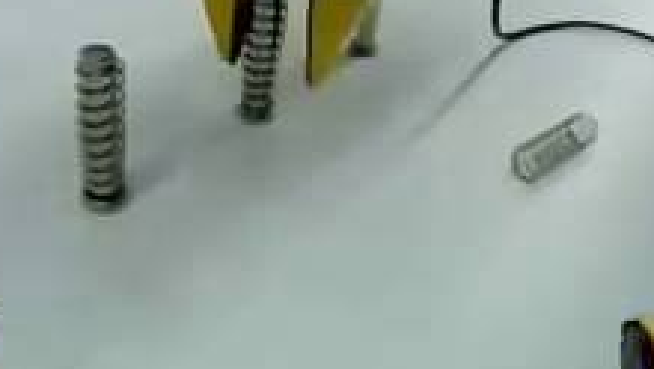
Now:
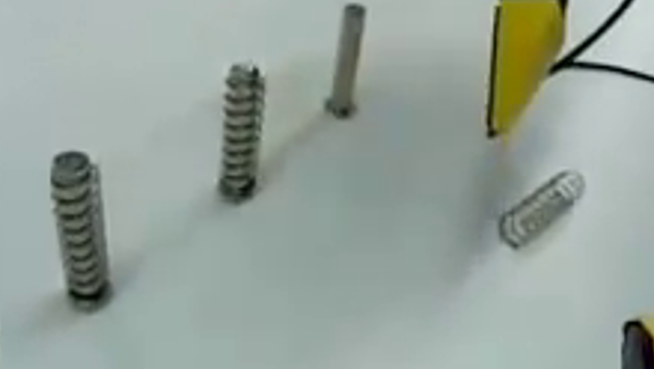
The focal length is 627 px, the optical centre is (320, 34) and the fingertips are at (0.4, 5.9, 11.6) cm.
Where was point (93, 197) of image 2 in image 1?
[117, 90]
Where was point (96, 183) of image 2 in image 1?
[121, 77]
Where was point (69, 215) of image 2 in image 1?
[91, 107]
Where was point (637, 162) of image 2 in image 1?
[652, 122]
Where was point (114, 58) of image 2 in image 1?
out of view
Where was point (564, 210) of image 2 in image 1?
[577, 151]
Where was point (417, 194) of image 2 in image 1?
[432, 135]
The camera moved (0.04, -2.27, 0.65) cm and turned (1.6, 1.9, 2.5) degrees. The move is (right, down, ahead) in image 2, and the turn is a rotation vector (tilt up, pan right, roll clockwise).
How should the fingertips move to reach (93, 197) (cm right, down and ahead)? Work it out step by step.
In image 1: (117, 90)
Lens distortion: too large to triangulate
Estimated depth ≈ 17.4 cm
Right of the camera ≈ -6.8 cm
Down from the camera ≈ 4.9 cm
Offset = (right, down, depth) − fingertips = (-6.8, 4.9, 17.4) − (0.4, 5.9, 11.6) = (-7.2, -1.0, 5.8) cm
Between the fingers? no
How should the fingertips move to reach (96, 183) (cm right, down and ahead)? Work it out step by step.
In image 1: (121, 77)
Lens distortion: too large to triangulate
Estimated depth ≈ 17.5 cm
Right of the camera ≈ -6.7 cm
Down from the camera ≈ 4.4 cm
Offset = (right, down, depth) − fingertips = (-6.7, 4.4, 17.5) − (0.4, 5.9, 11.6) = (-7.1, -1.5, 5.9) cm
Between the fingers? no
